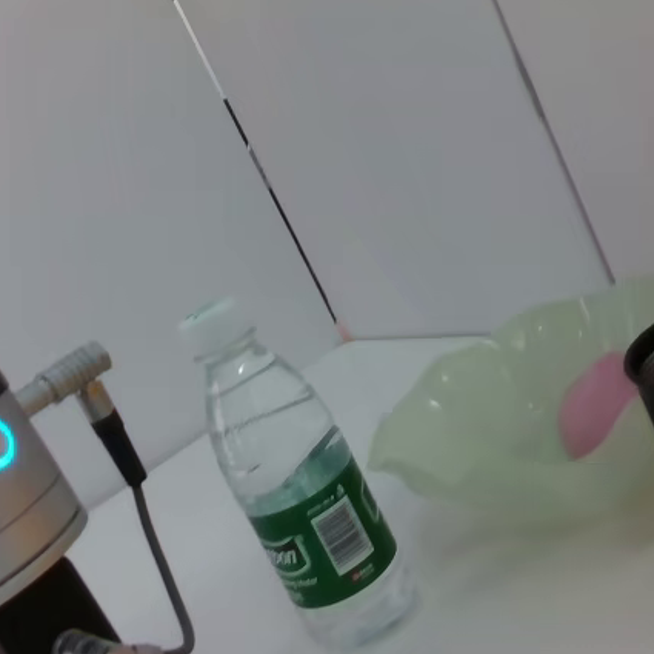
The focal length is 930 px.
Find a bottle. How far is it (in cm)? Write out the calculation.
Position in the image: (290, 470)
Opposite edges: (237, 501), (345, 442)
Size in pixels = sqrt((345 - 237)**2 + (501 - 442)**2) = 123 px
True size ~ 5.8 cm
Depth = focal length * true size / size in pixels = 930 * 5.8 / 123 = 43.9 cm
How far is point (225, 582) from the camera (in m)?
0.584
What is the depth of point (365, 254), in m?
0.887
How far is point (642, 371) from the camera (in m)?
0.353
